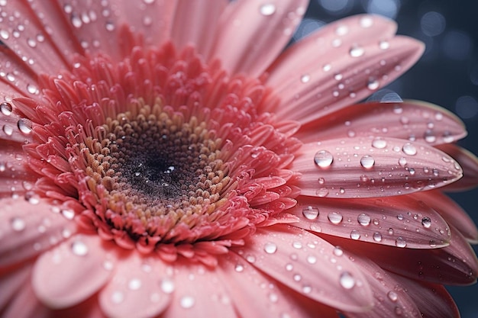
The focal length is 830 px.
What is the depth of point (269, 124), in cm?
13.9
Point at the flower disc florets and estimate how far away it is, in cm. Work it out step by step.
Pixel: (162, 149)
Endpoints: (20, 106), (290, 177)
Size in the image = √((290 - 20)² + (177 - 106)²) = 279 px
Real size ≈ 4.7 cm
Distance = focal length · real size / size in the image = 830 · 4.7 / 279 = 14.0 cm
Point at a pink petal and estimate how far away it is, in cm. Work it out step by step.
Pixel: (372, 168)
Endpoints: (291, 169), (459, 166)
Size in the image = √((459 - 291)² + (169 - 166)²) = 168 px
Real size ≈ 2.6 cm
Distance = focal length · real size / size in the image = 830 · 2.6 / 168 = 12.8 cm
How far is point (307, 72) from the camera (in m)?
0.144
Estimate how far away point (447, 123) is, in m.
0.137
